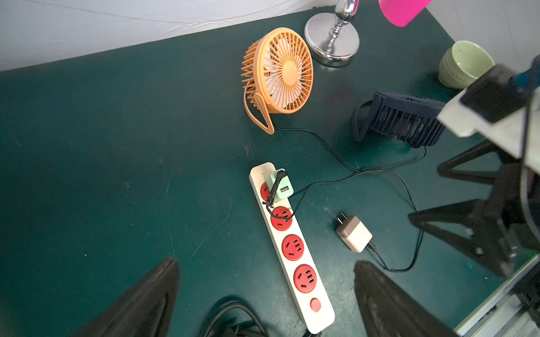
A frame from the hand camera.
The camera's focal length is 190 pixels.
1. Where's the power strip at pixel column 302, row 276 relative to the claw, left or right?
Right, no doubt.
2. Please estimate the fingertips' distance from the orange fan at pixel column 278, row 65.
That's about 29.6 cm.
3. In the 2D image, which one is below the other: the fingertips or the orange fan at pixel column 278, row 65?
The fingertips appear below the orange fan at pixel column 278, row 65 in the 2D image.
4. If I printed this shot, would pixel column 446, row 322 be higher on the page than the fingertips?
No.
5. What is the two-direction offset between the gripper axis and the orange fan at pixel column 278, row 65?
Go 1.9 cm to the right and 8.3 cm up.
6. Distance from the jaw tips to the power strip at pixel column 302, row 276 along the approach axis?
That'd be 12.0 cm.
